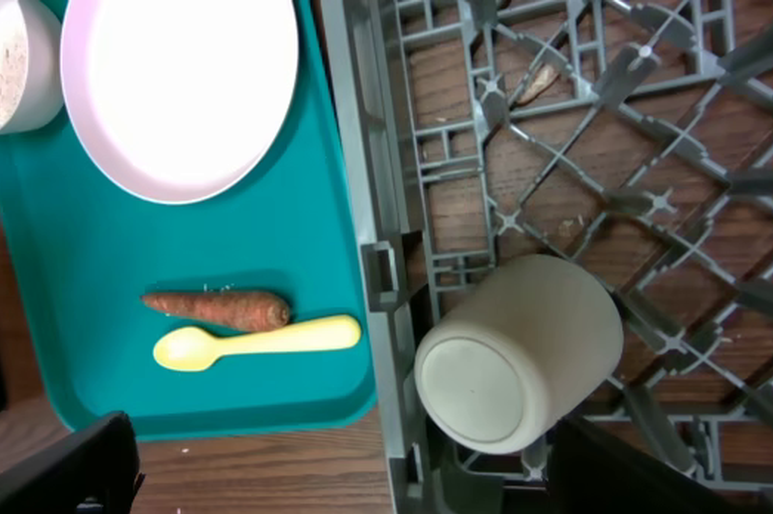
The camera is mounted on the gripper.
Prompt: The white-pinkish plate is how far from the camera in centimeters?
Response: 32.9 cm

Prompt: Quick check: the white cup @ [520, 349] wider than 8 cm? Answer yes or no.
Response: No

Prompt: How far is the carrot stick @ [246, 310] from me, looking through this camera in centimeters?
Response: 31.2 cm

